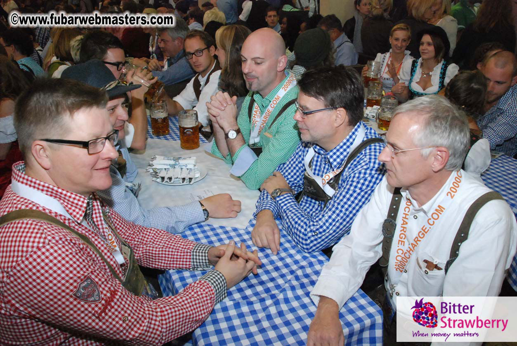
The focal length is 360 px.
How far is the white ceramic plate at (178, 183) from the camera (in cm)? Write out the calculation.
Opposite edges: (154, 181), (206, 169)
Real size ≈ 32.4 cm
Size in the image = √((206 − 154)² + (181 − 169)²) = 53 px
Depth = focal length × real size ÷ size in the image = 360 × 32.4 ÷ 53 = 220.1 cm
